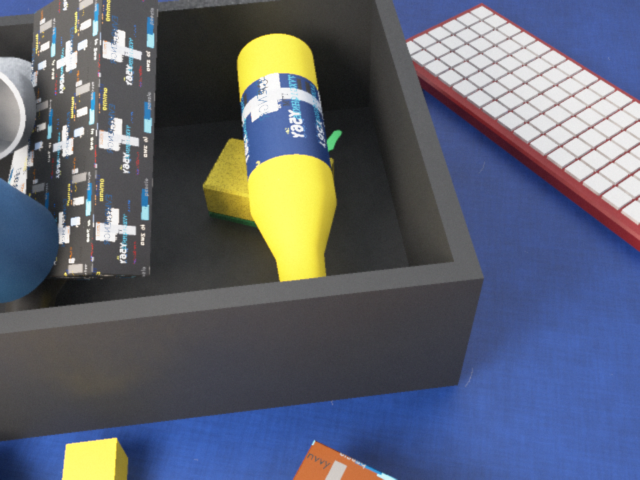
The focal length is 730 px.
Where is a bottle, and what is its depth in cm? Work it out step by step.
Location: (286, 153)
Endpoints: (246, 161), (328, 152)
Apparent span = sqrt((328 - 246)**2 + (161 - 152)**2) = 82 px
True span ~ 5.8 cm
Distance = focal length * true span / apparent span = 730 * 5.8 / 82 = 51.6 cm
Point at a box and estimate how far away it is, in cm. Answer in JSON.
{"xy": [95, 133], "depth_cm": 43.1}
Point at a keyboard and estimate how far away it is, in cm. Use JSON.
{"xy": [539, 110], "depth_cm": 63.6}
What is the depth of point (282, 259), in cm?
47.1
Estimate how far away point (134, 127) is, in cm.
44.9
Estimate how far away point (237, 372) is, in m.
0.438
